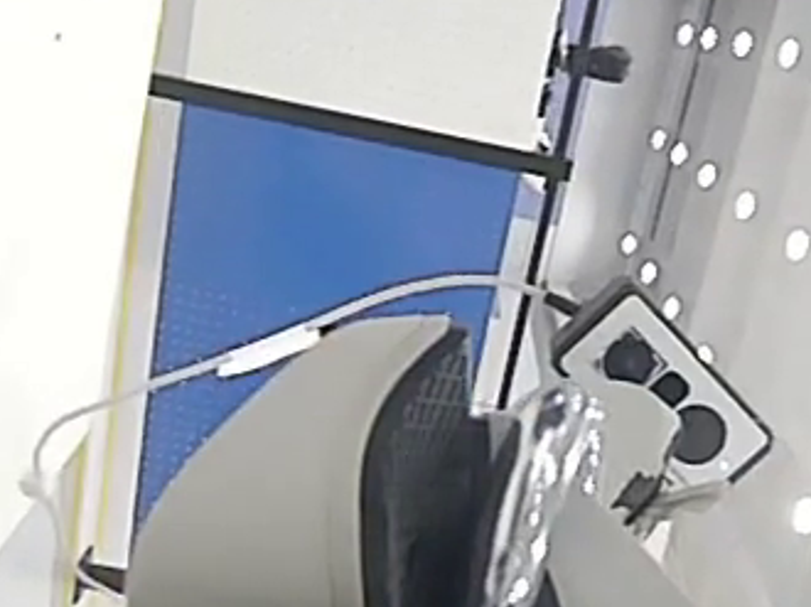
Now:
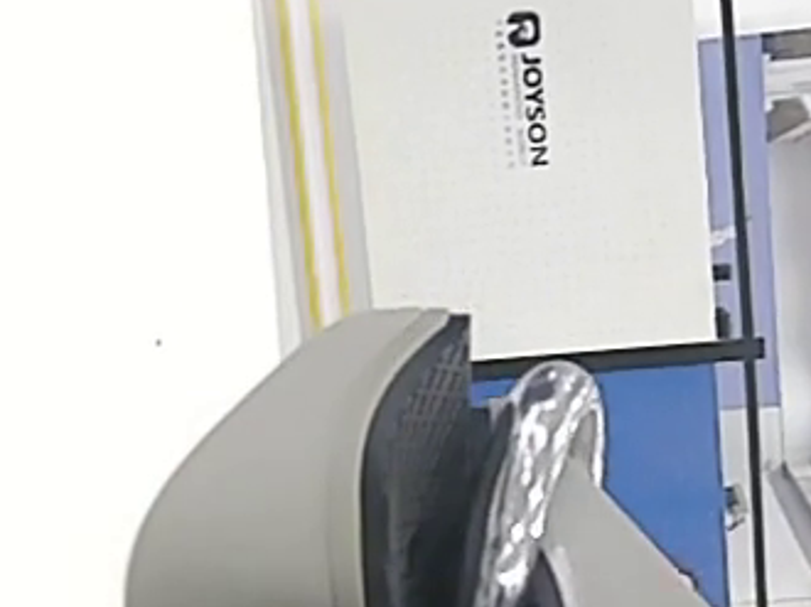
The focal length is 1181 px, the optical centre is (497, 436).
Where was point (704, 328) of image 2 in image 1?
[520, 135]
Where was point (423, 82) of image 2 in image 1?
out of view
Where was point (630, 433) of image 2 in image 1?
[420, 215]
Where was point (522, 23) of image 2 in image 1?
out of view
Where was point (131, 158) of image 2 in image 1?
out of view
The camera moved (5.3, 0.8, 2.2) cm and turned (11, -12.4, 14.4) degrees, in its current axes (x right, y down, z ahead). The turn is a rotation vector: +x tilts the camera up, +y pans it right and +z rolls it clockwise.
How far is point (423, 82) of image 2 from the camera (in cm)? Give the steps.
In image 1: out of view, so can't triangulate
Depth by eye ≈ 282.2 cm
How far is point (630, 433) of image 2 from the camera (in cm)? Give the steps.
In image 1: (420, 215)
Lens distortion: small
Without the rotation = (420, 215) rotated by (-11, 12.4, -14.4) degrees = (650, 436)
Parallax in x = 650 − 630 = 20 px
Pixels from centre = 650 − 497 = 153 px
Depth = (focal length × move right − pixels from centre × move ahead) / parallax = (1181 × 5.3 − 153 × 2.2) / 20 = (6259.3 − 336.6) / 20 = 5922.7 / 20 = 296.1 cm
